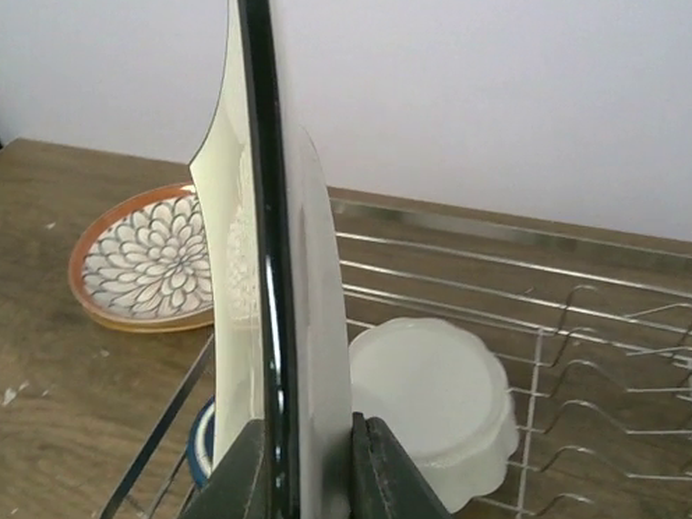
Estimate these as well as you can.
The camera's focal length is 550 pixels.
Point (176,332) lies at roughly 20.0 inches from the camera.
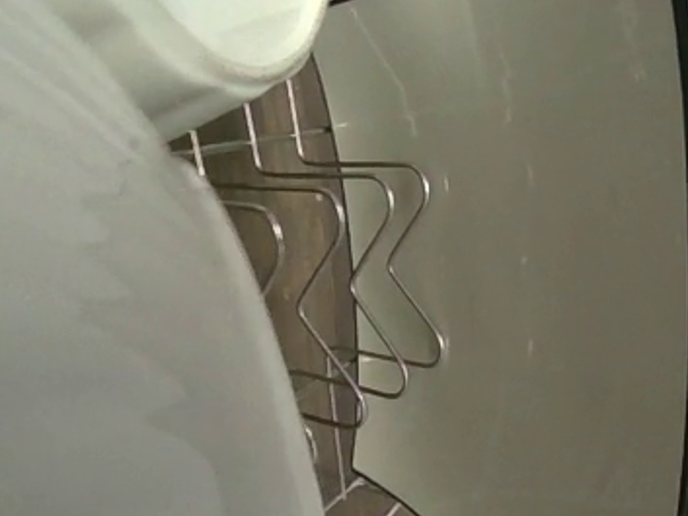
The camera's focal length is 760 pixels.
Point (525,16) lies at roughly 7.9 inches from the camera.
